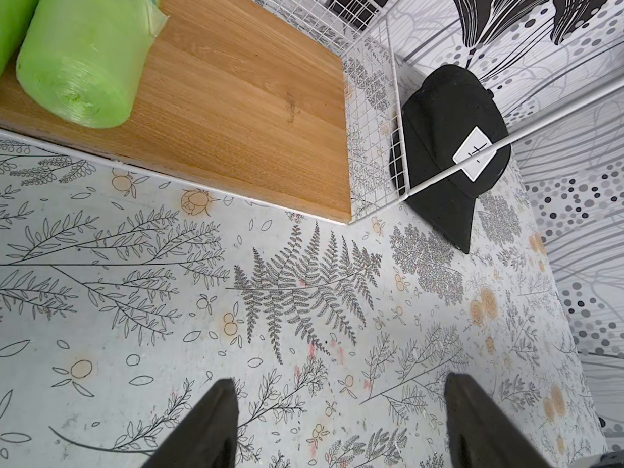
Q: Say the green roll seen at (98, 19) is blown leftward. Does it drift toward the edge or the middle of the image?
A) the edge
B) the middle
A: A
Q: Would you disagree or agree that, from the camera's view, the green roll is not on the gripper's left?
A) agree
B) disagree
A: B
